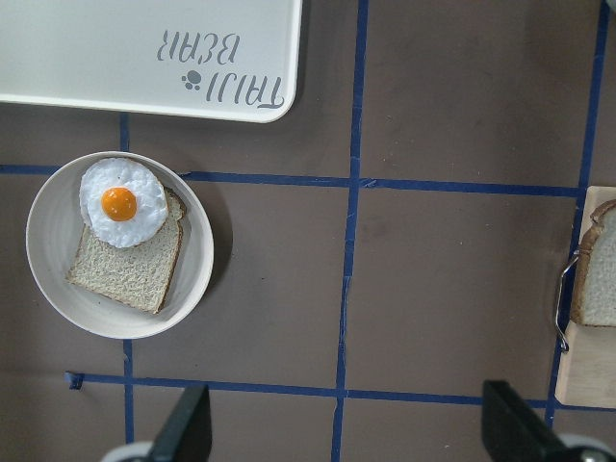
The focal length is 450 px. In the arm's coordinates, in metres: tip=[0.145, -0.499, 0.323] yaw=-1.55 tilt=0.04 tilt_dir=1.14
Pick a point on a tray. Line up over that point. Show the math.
Tray: at (195, 58)
Spot straight below the gripper: (333, 256)
Offset right in the picture ≈ -0.137 m
Offset up in the picture ≈ 0.209 m
Picture right, in the arm's axes = (cos(yaw), sin(yaw)) = (cos(-1.55), sin(-1.55)) = (0.021, -1.000)
Picture up, in the arm's axes = (-sin(yaw), cos(yaw)) = (1.000, 0.021)
Move = offset right * picture right + offset up * picture up = -0.137 * (0.021, -1.000) + 0.209 * (1.000, 0.021) = (0.206, 0.141) m
New position = tip + move = (0.145, -0.499) + (0.206, 0.141) = (0.351, -0.358) m
Length of the move = sqrt(0.206^2 + 0.141^2) = 0.250 m
Lined up before the move (within 0.02 m)? 0.250 >= 0.02, so no
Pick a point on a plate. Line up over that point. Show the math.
Plate: at (54, 226)
Spot straight below the gripper: (333, 256)
Offset right in the picture ≈ -0.297 m
Offset up in the picture ≈ 0.038 m
Picture right, in the arm's axes = (cos(yaw), sin(yaw)) = (cos(-1.55), sin(-1.55)) = (0.021, -1.000)
Picture up, in the arm's axes = (-sin(yaw), cos(yaw)) = (1.000, 0.021)
Move = offset right * picture right + offset up * picture up = -0.297 * (0.021, -1.000) + 0.038 * (1.000, 0.021) = (0.032, 0.298) m
New position = tip + move = (0.145, -0.499) + (0.032, 0.298) = (0.177, -0.201) m
Length of the move = sqrt(0.032^2 + 0.298^2) = 0.300 m
Lined up before the move (within 0.02 m)? 0.300 >= 0.02, so no
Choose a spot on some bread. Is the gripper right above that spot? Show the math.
Bread: at (593, 303)
Spot straight below the gripper: (333, 256)
Offset right in the picture ≈ 0.265 m
Offset up in the picture ≈ -0.049 m
Picture right, in the arm's axes = (cos(yaw), sin(yaw)) = (cos(-1.55), sin(-1.55)) = (0.021, -1.000)
Picture up, in the arm's axes = (-sin(yaw), cos(yaw)) = (1.000, 0.021)
Move = offset right * picture right + offset up * picture up = 0.265 * (0.021, -1.000) + (-0.049) * (1.000, 0.021) = (-0.043, -0.266) m
New position = tip + move = (0.145, -0.499) + (-0.043, -0.266) = (0.102, -0.765) m
Length of the move = sqrt((-0.043)^2 + (-0.266)^2) = 0.269 m
Lined up (within 0.02 m)? 0.269 >= 0.02, so no
